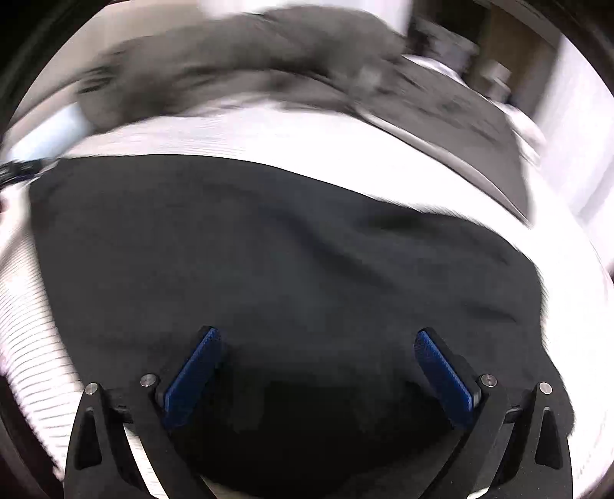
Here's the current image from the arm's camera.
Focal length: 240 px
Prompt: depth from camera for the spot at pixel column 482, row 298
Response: Roughly 169 mm from the viewpoint.

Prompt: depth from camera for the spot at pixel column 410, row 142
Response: Roughly 414 mm from the viewpoint.

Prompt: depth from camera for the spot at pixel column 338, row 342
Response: Roughly 139 mm from the viewpoint.

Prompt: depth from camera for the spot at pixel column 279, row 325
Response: Roughly 142 mm from the viewpoint.

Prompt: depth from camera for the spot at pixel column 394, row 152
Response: Roughly 382 mm from the viewpoint.

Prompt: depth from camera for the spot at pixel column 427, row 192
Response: Roughly 324 mm from the viewpoint.

